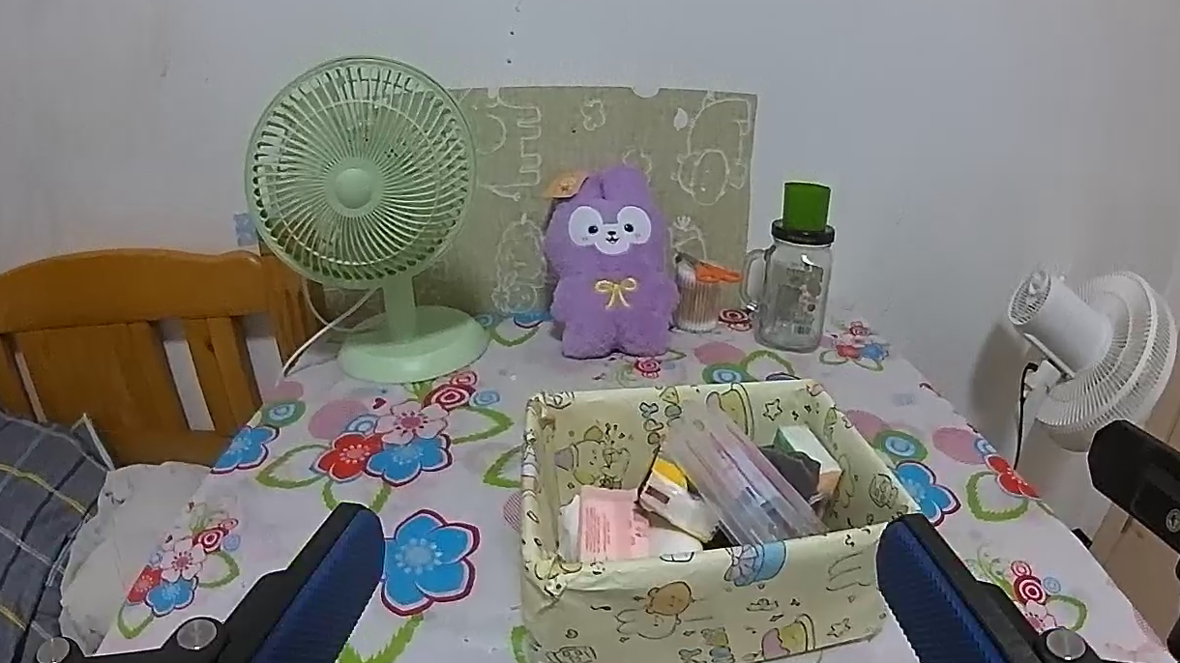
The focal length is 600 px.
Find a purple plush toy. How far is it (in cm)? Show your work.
Pixel: (607, 237)
Edges: (553, 269), (666, 256)
Span in pixels = √((666 − 553)² + (269 − 256)²) = 114 px
Actual span ≈ 12.6 cm
Depth = focal length × actual span ÷ span in pixels = 600 × 12.6 ÷ 114 = 66.3 cm
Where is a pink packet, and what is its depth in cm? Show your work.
Pixel: (612, 530)
Edges: (579, 523), (648, 522)
Span in pixels = √((648 − 579)² + (523 − 522)²) = 69 px
Actual span ≈ 3.8 cm
Depth = focal length × actual span ÷ span in pixels = 600 × 3.8 ÷ 69 = 33.0 cm
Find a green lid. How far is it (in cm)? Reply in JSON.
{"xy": [806, 202], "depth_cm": 60.9}
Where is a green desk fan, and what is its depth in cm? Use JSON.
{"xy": [360, 162], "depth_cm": 44.7}
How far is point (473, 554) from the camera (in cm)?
36.9
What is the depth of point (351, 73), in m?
0.43
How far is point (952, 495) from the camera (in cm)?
42.2
